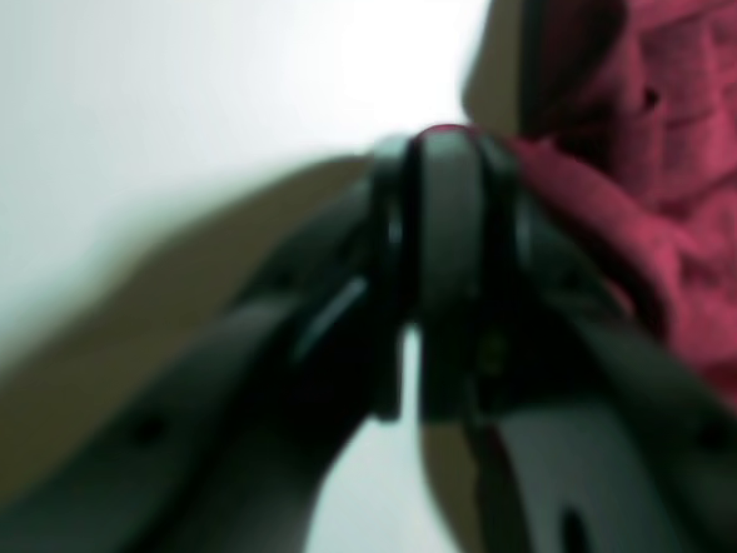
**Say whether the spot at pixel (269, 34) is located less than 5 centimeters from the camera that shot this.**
No

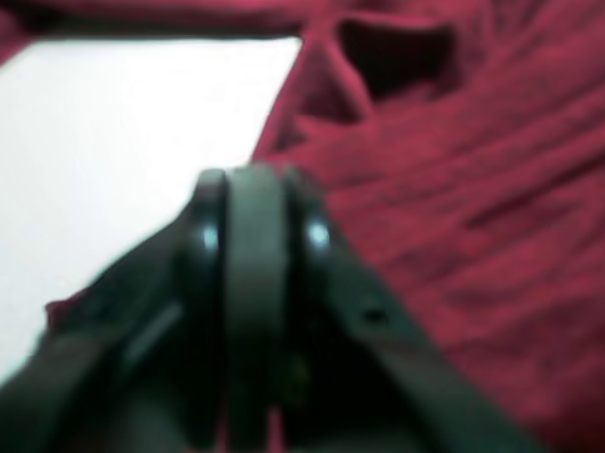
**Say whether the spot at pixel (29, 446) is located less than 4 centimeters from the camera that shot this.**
No

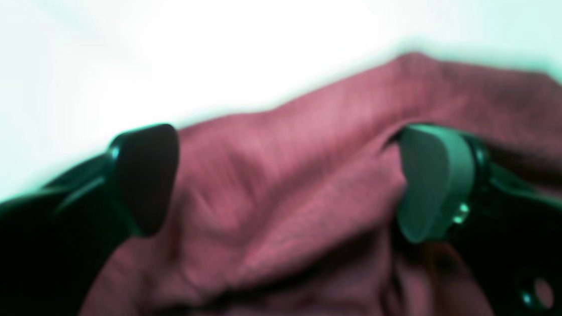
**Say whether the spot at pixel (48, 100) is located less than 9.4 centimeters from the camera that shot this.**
No

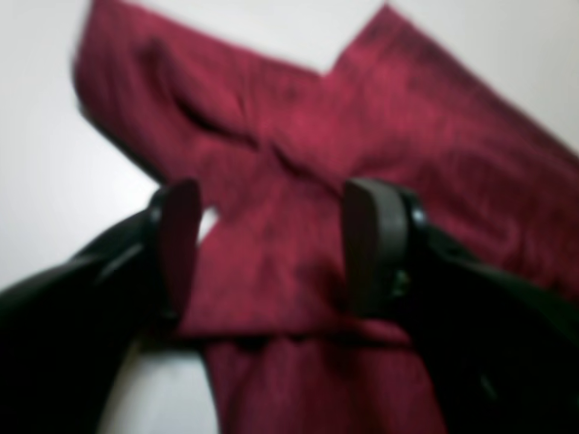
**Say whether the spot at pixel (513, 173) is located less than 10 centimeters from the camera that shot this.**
No

